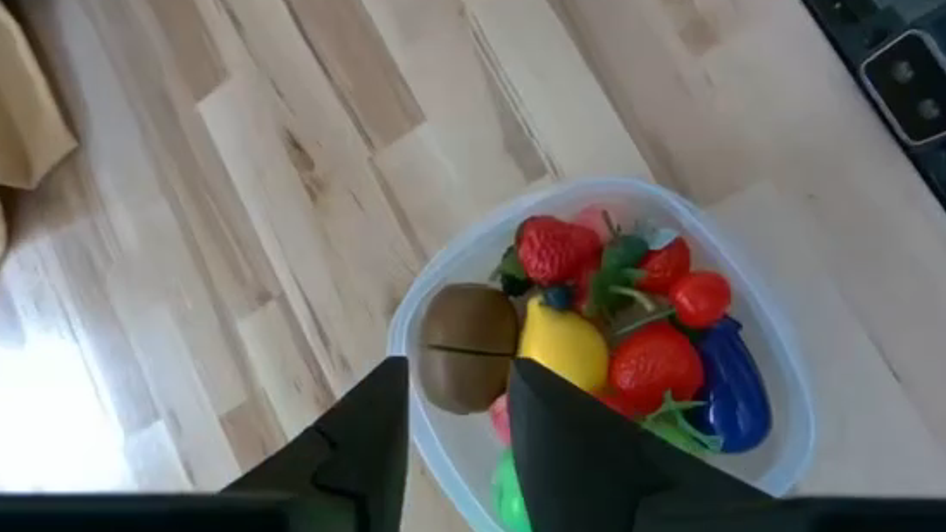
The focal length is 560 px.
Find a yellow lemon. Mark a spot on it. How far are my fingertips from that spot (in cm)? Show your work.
Where the fingertips would meet: at (469, 387), depth: about 11.0 cm
Yellow lemon: at (560, 336), depth: about 25.1 cm
Ahead = object depth - fingertip depth = 25.1 - 11.0 = 14.1 cm
Right of the fingertips: about 5.4 cm
Down from the fingertips: about 0.2 cm
Straight-line distance = sqrt(ahead^2 + right^2 + down^2) = sqrt(14.1^2 + 5.4^2 + 0.2^2) = 15.1 cm
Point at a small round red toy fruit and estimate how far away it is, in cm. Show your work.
Position in the image: (702, 290)
Edge pixels: (674, 309), (730, 287)
Size in pixels = sqrt((730 - 674)^2 + (309 - 287)^2) = 60 px
Actual size: about 2.5 cm
Distance from the camera = focal length * actual size / size in pixels = 560 * 2.5 / 60 = 23.3 cm
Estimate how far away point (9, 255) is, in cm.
42.6
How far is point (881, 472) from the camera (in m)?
0.244
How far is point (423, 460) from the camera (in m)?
0.317
